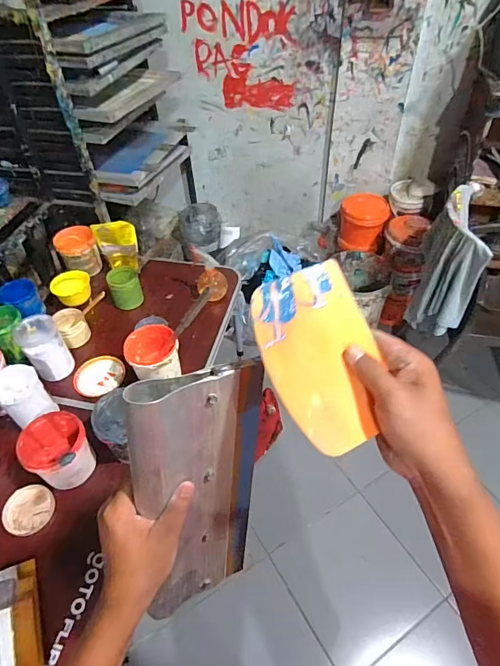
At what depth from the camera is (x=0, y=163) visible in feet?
4.890

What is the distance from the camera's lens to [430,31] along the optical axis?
5.093 feet

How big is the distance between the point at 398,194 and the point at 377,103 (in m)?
0.392

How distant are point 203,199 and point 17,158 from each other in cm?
106.1

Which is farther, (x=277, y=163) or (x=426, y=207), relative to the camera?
(x=277, y=163)

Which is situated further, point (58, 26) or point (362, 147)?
point (362, 147)

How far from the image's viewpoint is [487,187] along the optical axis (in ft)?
5.494

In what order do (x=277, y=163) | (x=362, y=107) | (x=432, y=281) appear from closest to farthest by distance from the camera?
(x=432, y=281), (x=362, y=107), (x=277, y=163)

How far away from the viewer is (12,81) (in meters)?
1.294

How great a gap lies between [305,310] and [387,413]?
0.338ft

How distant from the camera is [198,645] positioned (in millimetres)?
1248

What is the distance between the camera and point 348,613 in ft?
4.187

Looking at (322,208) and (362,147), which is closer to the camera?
(362,147)

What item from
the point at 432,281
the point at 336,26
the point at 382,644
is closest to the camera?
the point at 382,644

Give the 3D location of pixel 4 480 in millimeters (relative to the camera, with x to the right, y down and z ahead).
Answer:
(-524, 315, 879)

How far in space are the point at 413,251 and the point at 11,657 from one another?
172.4 centimetres

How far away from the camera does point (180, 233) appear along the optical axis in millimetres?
2467

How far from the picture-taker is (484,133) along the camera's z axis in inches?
55.28

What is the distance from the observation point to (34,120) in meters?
1.388

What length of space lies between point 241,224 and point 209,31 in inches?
37.03

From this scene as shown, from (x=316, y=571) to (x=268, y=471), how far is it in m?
0.348

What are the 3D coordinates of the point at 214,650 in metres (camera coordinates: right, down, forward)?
(-0.105, 0.951, 1.236)

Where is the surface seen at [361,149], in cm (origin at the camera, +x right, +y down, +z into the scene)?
(52.1, -85.8, 192.4)
